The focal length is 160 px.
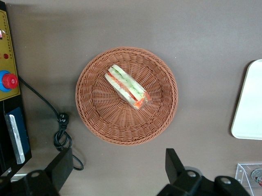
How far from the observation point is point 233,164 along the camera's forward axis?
582 millimetres

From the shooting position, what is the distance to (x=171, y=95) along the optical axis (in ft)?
1.499

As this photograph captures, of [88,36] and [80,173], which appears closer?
[88,36]

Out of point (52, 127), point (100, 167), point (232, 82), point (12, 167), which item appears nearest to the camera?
point (12, 167)

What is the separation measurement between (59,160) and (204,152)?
56.5 cm

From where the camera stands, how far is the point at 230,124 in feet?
1.768

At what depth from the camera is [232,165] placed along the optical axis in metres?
0.583

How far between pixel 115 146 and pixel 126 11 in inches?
16.97

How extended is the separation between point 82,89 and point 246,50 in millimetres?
502

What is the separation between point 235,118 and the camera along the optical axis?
52.8 centimetres

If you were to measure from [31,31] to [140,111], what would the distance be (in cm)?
39.8

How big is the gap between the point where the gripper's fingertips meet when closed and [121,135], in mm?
349

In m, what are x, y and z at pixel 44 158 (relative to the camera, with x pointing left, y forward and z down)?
(0.317, 0.568, 0.211)

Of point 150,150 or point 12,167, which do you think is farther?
point 150,150

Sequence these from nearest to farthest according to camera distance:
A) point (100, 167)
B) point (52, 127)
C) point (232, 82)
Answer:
point (232, 82)
point (52, 127)
point (100, 167)

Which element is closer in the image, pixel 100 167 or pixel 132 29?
pixel 132 29

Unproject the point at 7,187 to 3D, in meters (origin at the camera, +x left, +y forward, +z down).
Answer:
(0.076, 0.097, 0.053)

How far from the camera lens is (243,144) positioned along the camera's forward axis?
1.840 ft

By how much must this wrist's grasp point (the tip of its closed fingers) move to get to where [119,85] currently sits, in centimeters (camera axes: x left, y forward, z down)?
(2.1, 25.2, -9.1)

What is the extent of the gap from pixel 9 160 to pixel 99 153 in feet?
0.843

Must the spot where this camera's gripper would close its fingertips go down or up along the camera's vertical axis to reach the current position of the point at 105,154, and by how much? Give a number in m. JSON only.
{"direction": "down", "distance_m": 0.142}

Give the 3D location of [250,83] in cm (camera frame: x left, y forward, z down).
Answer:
(-37.3, 49.8, -5.3)

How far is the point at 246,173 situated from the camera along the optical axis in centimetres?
59.0

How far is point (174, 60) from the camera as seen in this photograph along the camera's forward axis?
18.90 inches

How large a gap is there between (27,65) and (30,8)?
0.161 meters

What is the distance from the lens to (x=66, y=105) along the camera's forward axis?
0.514m

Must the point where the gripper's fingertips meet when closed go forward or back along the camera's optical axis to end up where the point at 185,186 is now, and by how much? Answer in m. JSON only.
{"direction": "back", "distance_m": 0.071}
